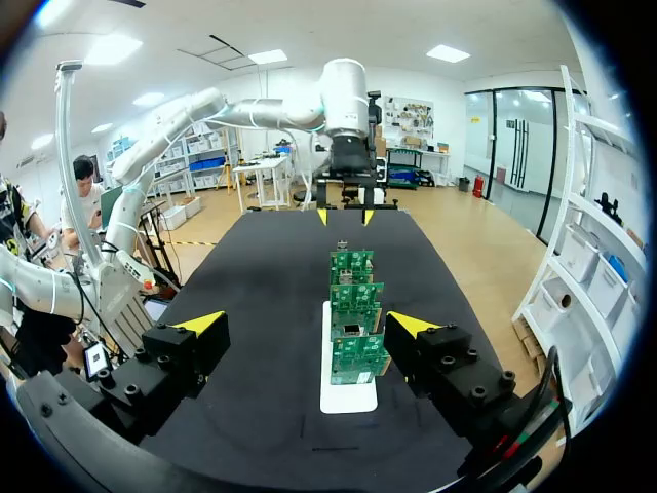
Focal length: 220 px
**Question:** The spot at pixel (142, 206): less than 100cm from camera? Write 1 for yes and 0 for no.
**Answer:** 1

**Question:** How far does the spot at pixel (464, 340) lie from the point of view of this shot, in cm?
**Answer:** roughly 5.8cm

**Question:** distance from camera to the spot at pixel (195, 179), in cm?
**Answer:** roughly 425.7cm

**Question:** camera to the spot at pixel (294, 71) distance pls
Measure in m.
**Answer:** roughly 3.434m

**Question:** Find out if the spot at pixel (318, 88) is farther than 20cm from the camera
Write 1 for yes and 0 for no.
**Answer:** 1

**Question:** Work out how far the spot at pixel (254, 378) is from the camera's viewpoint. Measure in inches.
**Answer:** roughly 10.9in

